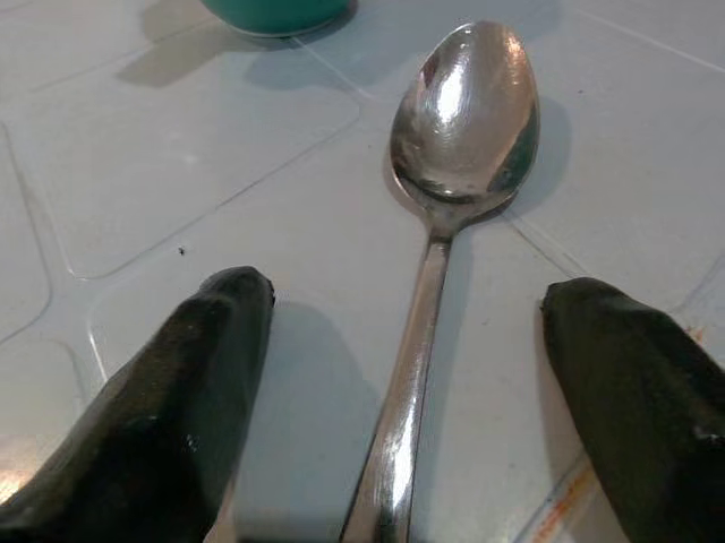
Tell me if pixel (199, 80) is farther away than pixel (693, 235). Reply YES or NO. YES
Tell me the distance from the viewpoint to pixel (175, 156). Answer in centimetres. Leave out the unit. 14.8
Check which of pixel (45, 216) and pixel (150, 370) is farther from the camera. pixel (45, 216)
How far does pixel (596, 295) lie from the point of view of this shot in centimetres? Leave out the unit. 8.2
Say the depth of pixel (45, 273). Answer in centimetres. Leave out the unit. 12.2
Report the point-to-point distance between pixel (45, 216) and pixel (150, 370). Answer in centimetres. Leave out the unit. 10.1
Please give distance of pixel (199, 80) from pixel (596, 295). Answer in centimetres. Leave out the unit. 15.8
